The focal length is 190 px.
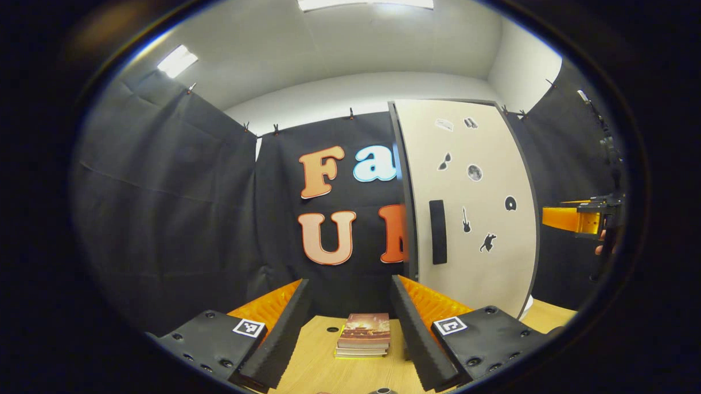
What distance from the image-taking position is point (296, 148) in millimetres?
1115

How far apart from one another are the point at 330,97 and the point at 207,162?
1.652 metres

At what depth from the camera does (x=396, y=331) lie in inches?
23.08

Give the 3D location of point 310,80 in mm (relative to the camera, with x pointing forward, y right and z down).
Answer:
(1960, -533, -1777)

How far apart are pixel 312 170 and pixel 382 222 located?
0.528m

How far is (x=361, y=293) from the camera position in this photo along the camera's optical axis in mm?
814

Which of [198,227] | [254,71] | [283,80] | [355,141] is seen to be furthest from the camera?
[283,80]

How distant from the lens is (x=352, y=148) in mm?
1047

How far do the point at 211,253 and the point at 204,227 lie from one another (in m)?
0.144

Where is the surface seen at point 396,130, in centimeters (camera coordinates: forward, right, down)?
(48.8, 13.4, -21.8)

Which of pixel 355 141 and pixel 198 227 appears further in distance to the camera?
pixel 355 141

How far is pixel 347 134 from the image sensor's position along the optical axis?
1.085m

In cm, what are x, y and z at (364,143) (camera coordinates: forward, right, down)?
(104.4, 8.4, -35.9)

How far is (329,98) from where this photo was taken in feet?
5.968

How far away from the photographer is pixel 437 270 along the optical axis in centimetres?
37.5

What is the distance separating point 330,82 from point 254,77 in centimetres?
103.8

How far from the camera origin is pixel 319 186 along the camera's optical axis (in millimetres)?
1012

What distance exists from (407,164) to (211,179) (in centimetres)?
89.2

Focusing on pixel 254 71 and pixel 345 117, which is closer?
pixel 345 117

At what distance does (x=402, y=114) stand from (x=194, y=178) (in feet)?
2.997

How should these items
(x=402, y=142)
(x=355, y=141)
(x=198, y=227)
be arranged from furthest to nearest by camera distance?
(x=355, y=141)
(x=198, y=227)
(x=402, y=142)

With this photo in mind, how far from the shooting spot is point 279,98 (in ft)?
6.241

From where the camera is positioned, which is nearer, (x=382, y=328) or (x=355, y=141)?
(x=382, y=328)
